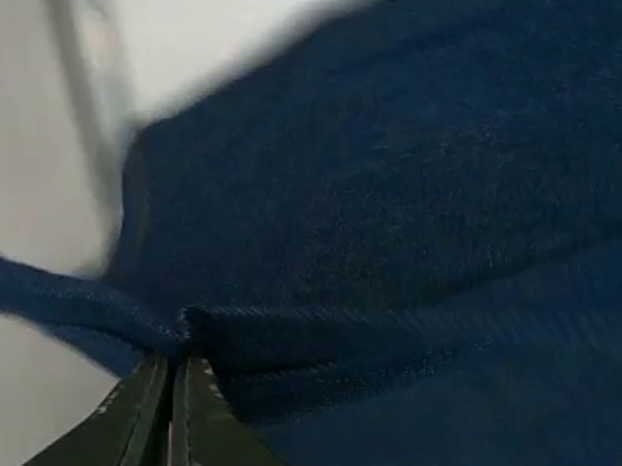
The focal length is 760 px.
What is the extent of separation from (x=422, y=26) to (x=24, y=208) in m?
0.171

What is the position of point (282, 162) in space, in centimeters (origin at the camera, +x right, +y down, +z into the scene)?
(-0.8, -2.0, 21.9)

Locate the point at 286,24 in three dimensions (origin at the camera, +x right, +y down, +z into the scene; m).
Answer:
(-0.008, -0.064, 0.238)

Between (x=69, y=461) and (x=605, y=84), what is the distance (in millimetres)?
168

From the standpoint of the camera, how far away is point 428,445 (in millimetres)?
183

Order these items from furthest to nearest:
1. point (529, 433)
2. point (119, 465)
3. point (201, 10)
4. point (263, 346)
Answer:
point (201, 10)
point (529, 433)
point (263, 346)
point (119, 465)

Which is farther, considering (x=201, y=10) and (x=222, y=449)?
(x=201, y=10)

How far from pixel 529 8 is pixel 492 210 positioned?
5.3 cm

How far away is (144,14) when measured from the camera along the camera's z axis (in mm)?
254

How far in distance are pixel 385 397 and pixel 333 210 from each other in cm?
5.5

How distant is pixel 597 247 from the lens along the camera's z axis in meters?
0.197

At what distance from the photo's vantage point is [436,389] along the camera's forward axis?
0.182 m

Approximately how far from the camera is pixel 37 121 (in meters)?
0.310

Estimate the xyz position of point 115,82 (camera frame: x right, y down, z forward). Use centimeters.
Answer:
(-6.8, -5.3, 26.4)

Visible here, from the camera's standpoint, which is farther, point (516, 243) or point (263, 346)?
point (516, 243)

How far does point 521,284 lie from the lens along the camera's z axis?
0.635ft

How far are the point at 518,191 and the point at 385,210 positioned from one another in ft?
0.108

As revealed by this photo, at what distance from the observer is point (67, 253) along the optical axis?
311mm

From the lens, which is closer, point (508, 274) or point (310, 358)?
point (310, 358)

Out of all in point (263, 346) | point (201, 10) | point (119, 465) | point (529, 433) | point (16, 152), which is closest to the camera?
point (119, 465)

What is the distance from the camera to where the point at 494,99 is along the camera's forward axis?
21.1 cm

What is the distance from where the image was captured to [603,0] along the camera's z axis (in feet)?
0.670
